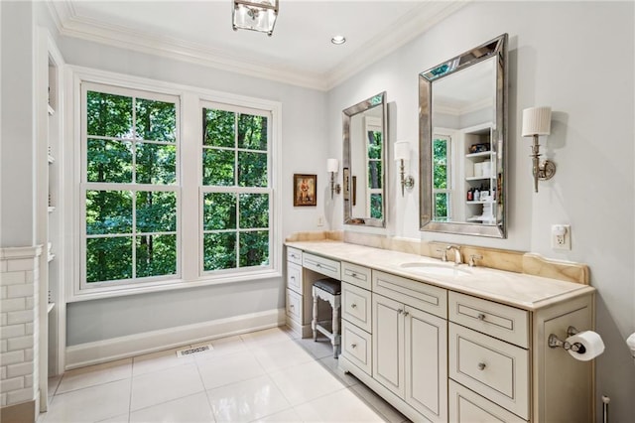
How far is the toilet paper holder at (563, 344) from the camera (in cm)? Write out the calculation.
Edge pixels: (547, 341), (585, 349)
Actual span ≈ 16.3 cm
Span in the image = √((585 − 547)² + (349 − 341)²) = 39 px
Focal length ≈ 320 px
Depth = focal length × actual span ÷ span in the image = 320 × 16.3 ÷ 39 = 133.7 cm
